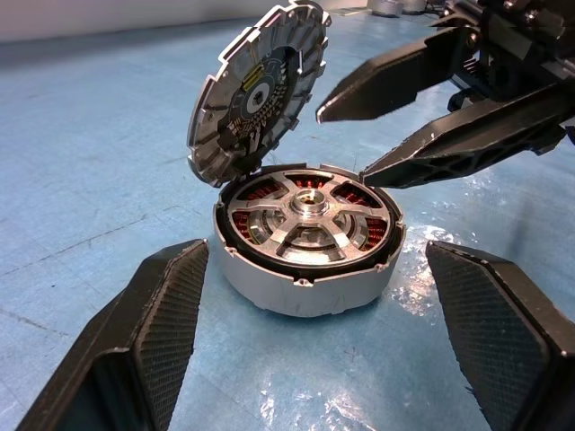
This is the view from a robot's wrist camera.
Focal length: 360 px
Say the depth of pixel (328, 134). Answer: around 31.1 centimetres
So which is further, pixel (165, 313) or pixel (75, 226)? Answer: pixel (75, 226)
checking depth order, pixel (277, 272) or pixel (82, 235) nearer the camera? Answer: pixel (277, 272)
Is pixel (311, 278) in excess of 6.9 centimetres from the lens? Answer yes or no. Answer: yes
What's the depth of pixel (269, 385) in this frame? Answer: around 13.4 centimetres
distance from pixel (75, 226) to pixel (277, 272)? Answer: around 12.5 centimetres
